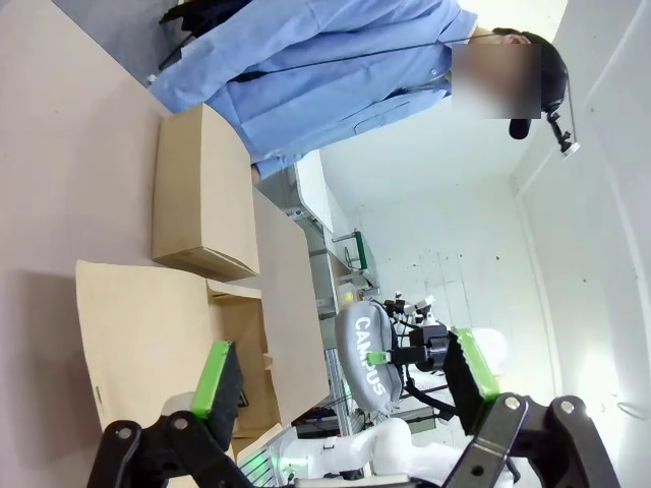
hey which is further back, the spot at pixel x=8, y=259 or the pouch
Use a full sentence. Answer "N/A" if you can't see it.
Between the spot at pixel x=8, y=259 and the pouch, the object deeper in the scene is the pouch.
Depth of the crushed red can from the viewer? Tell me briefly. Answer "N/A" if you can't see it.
N/A
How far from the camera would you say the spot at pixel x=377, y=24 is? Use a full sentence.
The spot at pixel x=377, y=24 has a depth from the camera of 66.8 cm.
